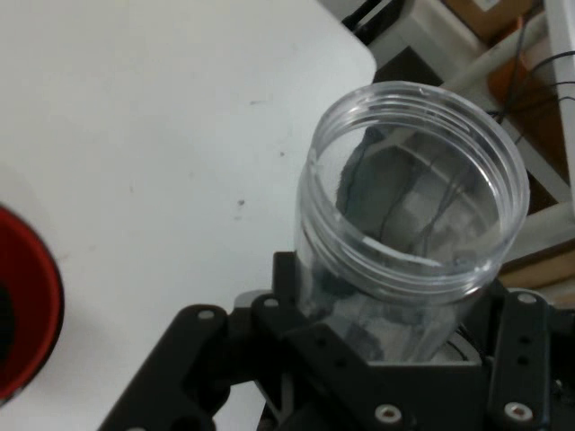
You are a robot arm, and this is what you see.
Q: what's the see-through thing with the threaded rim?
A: a clear plastic jar
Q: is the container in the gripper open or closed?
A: It's open, with no cap on it.
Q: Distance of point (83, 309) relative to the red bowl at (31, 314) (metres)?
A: 0.063 m
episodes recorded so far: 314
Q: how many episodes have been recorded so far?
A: 314 episodes have been recorded so far.
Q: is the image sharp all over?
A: No, it's a bit soft and blurry, especially in the background.
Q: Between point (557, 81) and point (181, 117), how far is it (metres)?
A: 0.611 m
